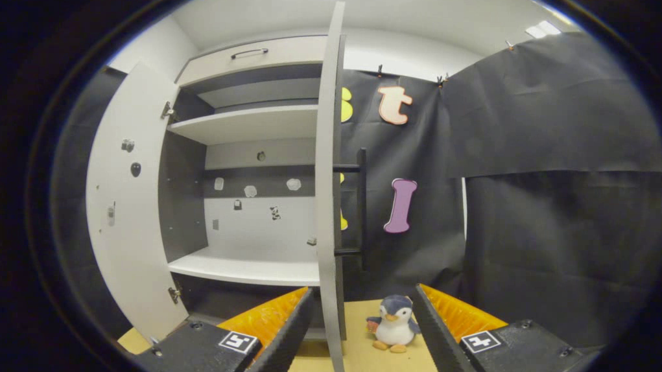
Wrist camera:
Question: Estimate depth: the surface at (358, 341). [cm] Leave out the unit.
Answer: 54.4

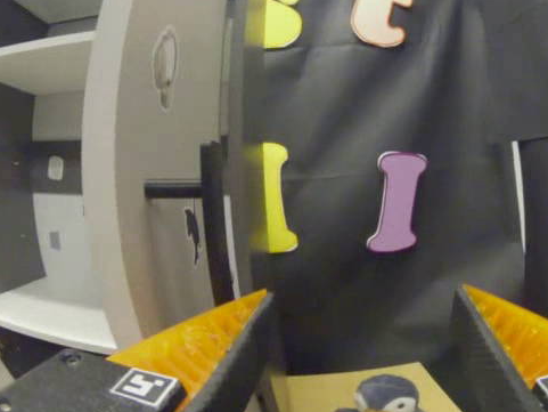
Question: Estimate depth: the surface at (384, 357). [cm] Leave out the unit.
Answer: 99.2

